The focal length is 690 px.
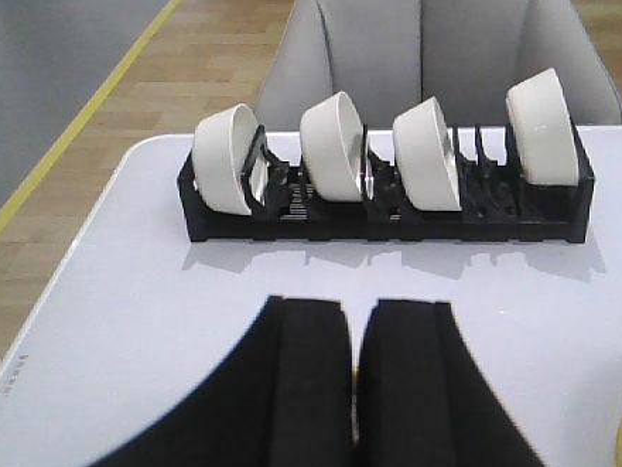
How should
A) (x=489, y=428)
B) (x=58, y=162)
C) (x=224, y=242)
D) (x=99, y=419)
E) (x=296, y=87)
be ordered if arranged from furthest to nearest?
(x=58, y=162), (x=296, y=87), (x=224, y=242), (x=99, y=419), (x=489, y=428)

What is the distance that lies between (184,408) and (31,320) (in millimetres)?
623

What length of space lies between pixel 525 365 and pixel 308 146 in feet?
0.93

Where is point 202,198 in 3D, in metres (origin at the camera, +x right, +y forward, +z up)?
(-0.108, 0.704, 0.035)

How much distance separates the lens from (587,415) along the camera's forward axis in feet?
1.71

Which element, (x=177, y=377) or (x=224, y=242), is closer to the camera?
(x=177, y=377)

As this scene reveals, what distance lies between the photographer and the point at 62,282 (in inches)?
27.30

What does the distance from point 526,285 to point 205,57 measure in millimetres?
2562

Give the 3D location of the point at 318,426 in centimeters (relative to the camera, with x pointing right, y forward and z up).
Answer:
(0.1, 8.3, -2.3)

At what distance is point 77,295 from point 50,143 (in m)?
1.95

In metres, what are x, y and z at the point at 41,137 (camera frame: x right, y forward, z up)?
(-0.945, 2.511, 0.339)

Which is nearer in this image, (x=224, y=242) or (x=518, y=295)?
(x=518, y=295)

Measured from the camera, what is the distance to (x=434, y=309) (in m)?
0.11

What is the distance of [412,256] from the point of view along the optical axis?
680mm

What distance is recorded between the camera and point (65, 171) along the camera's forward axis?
2.33 metres

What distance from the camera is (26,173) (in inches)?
91.76

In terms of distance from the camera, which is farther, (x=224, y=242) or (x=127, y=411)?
(x=224, y=242)

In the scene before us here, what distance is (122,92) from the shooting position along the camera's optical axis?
2.76 m

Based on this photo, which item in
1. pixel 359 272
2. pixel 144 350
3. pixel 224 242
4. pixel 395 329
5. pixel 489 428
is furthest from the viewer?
pixel 224 242

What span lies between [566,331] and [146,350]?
361 mm

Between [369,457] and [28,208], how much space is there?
7.436 feet

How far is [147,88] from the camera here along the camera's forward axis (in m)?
2.78

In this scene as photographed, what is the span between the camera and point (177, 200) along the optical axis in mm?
786
